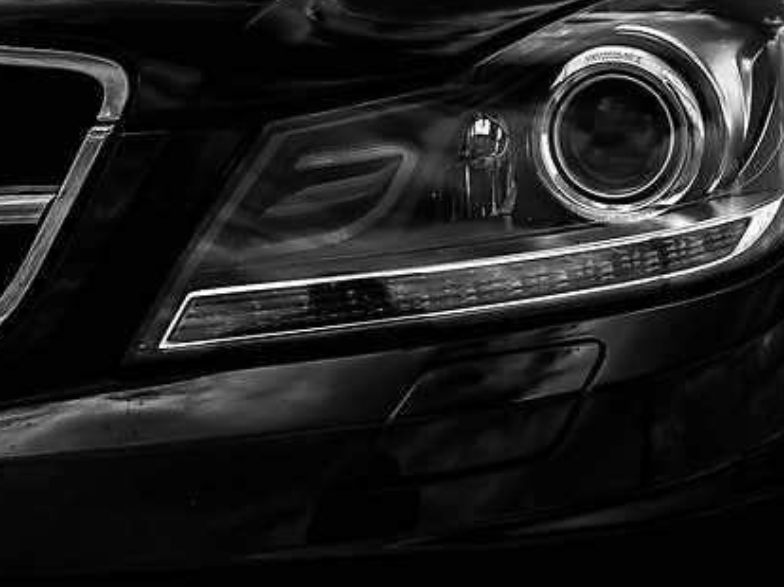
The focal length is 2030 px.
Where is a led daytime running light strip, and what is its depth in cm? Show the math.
Pixel: (463, 281)
Opposite edges: (167, 332), (769, 224)
Apparent span = sqrt((769 - 167)^2 + (332 - 224)^2) = 612 px
True span ≈ 48.6 cm
Distance from the camera = focal length * true span / apparent span = 2030 * 48.6 / 612 = 161.2 cm
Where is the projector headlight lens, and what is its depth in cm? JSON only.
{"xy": [527, 173], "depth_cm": 164.6}
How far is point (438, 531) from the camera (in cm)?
155.4
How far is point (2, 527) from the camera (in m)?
1.549
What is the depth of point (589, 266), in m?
1.617
